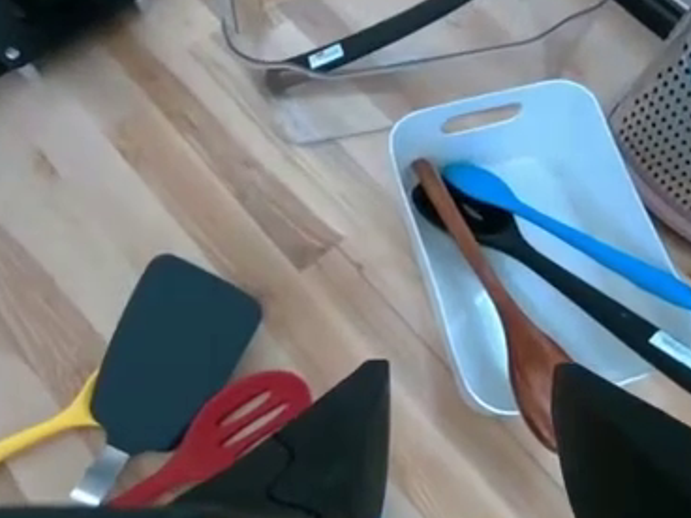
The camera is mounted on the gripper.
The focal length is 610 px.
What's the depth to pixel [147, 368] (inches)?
It's about 15.7 in away.

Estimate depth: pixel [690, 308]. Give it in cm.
Roughly 31.6 cm.

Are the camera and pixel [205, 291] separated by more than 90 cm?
no

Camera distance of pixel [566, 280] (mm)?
It's roughly 351 mm from the lens.

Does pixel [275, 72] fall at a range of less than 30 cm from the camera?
no

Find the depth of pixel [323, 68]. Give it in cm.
It's roughly 49.6 cm from the lens.

